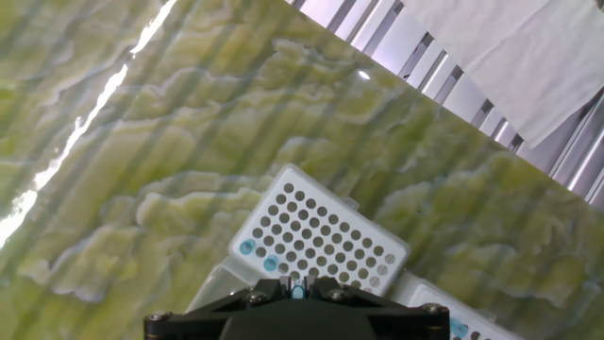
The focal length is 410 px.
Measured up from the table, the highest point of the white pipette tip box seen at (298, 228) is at 56 millimetres.
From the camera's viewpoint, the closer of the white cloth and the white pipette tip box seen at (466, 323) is the white pipette tip box.
